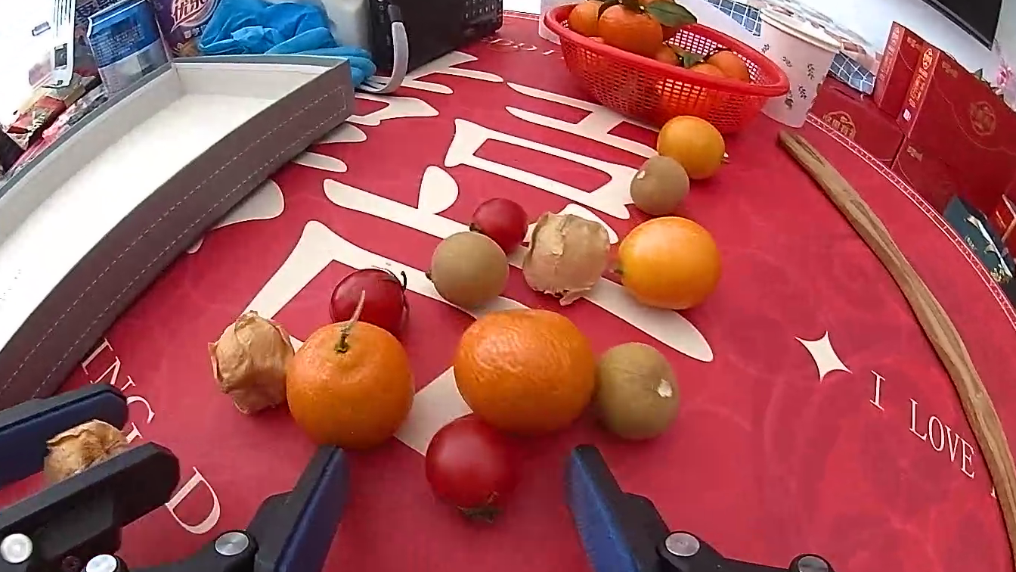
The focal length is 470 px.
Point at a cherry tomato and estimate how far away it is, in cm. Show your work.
Position in the image: (471, 466)
Opposite edges: (430, 439), (510, 493)
Apparent size = sqrt((510 - 430)**2 + (493 - 439)**2) = 97 px
Real size ~ 2.4 cm
Distance from the camera = focal length * real size / apparent size = 470 * 2.4 / 97 = 11.6 cm
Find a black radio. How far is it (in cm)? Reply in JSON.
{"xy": [435, 4], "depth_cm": 28.4}
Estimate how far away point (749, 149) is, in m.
0.242
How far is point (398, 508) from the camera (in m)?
0.120
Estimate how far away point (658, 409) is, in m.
0.116
